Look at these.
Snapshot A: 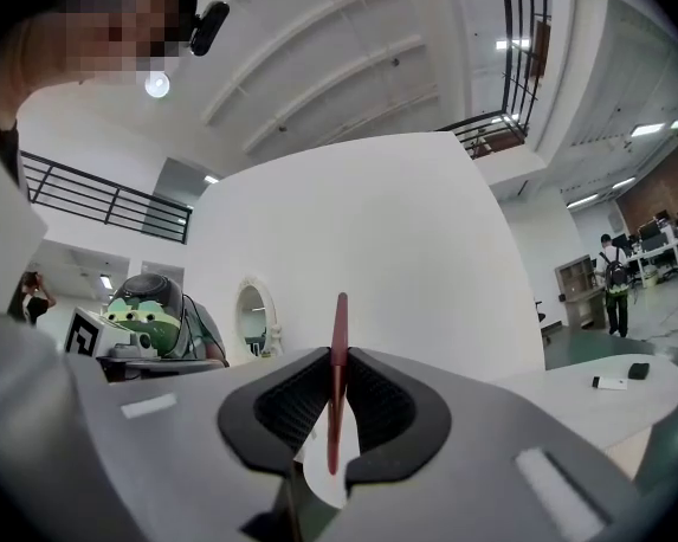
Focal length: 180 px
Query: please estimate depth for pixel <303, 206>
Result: About 1.246 m.
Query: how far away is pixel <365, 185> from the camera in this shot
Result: About 1.005 m.
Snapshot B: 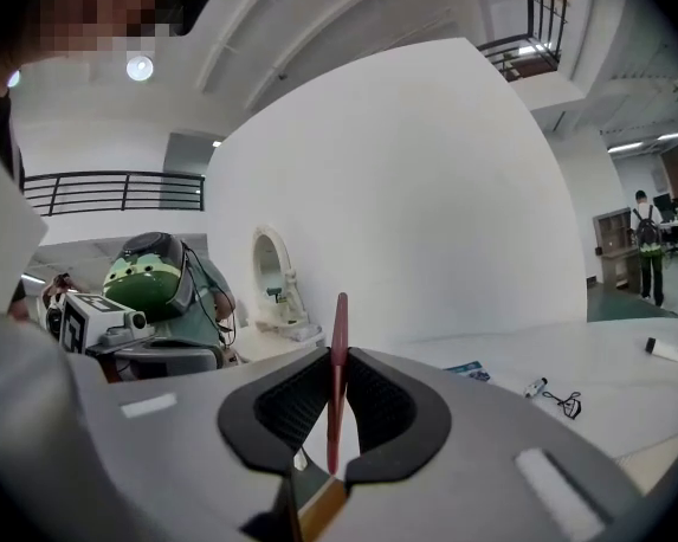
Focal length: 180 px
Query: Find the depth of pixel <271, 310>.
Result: About 1.434 m.
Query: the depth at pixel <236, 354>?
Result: About 1.068 m.
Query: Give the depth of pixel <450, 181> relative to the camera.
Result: About 0.556 m.
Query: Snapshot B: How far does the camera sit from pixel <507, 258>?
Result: About 0.469 m.
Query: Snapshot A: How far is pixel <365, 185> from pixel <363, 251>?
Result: About 0.415 m.
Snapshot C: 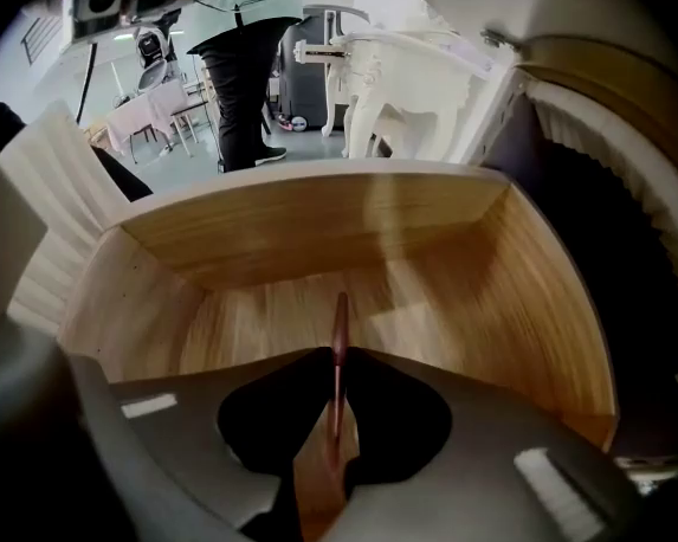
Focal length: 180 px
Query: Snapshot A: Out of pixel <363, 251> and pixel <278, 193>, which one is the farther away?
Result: Pixel <278, 193>.
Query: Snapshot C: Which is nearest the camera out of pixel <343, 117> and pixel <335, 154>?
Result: Pixel <335, 154>.
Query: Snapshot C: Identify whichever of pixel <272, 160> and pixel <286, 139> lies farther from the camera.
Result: Pixel <286, 139>.
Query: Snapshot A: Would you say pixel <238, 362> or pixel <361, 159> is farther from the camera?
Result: Pixel <238, 362>.
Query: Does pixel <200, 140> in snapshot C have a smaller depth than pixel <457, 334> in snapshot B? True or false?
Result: False.
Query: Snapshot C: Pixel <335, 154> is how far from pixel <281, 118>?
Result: About 0.763 m.
